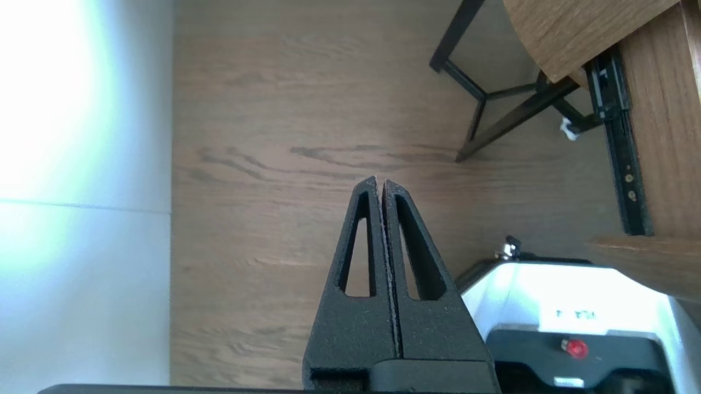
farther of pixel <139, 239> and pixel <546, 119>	pixel <546, 119>
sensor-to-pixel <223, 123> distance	0.801 meters
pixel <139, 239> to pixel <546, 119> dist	0.885 meters
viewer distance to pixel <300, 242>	0.807 meters
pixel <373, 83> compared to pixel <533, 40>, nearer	pixel <533, 40>
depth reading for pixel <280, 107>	0.806 meters
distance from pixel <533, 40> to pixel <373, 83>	0.495 meters
